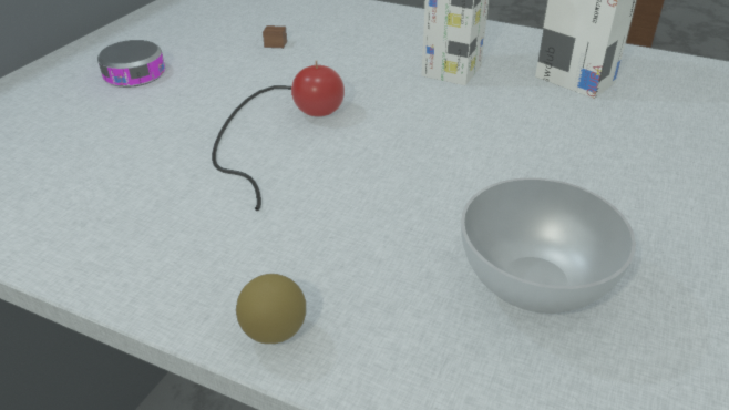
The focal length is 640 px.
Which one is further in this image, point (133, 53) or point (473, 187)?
point (133, 53)

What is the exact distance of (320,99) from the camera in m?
0.777

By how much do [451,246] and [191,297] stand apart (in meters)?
0.247

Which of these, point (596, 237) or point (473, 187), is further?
point (473, 187)

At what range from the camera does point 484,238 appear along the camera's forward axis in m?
0.594

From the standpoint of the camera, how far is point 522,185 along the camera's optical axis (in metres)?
0.599

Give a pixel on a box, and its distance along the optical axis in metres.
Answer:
[586,24], 0.806 metres

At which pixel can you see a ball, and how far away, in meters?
(270,308), 0.494 meters

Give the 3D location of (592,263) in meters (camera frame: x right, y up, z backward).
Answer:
(0.206, -0.053, -0.575)

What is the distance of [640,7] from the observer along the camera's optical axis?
8.545 feet

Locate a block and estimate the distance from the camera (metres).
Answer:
[275,37], 0.967 metres

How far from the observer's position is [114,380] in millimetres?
1312

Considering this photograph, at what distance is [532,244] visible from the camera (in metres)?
0.609

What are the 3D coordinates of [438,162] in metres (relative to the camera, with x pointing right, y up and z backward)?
(0.085, 0.049, -0.734)

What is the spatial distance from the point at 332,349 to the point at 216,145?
33.4 centimetres

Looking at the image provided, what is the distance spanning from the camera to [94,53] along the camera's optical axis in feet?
3.174

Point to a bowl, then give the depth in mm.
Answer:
(545,244), 606 mm

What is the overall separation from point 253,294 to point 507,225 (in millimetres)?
253

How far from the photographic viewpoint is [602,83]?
0.843 meters

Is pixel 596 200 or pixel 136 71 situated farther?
pixel 136 71

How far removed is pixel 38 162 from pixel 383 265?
0.429 meters
